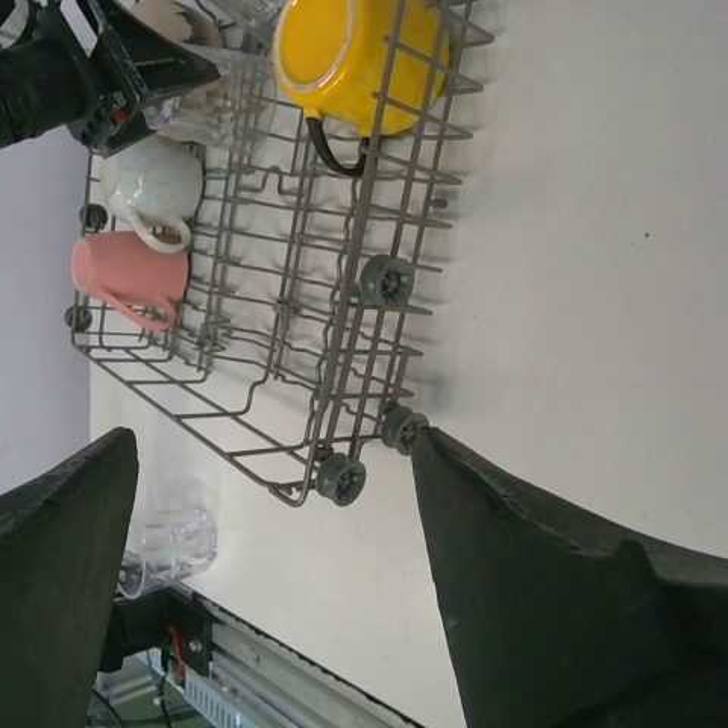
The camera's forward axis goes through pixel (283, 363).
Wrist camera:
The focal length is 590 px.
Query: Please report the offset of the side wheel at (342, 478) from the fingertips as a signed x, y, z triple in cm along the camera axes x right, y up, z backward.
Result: [3.7, -5.2, -20.9]
